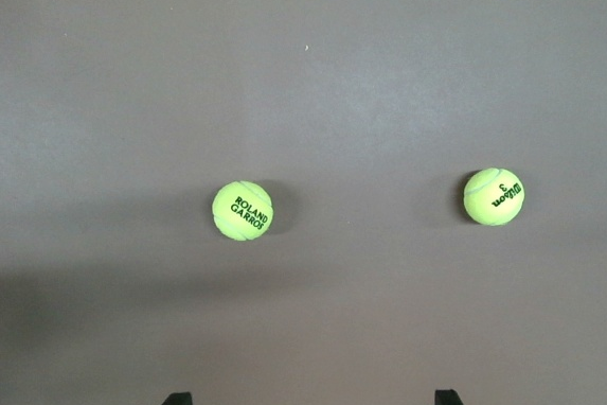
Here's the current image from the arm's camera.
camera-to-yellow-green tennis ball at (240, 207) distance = 44.5 cm.
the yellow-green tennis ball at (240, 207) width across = 6.5 cm.
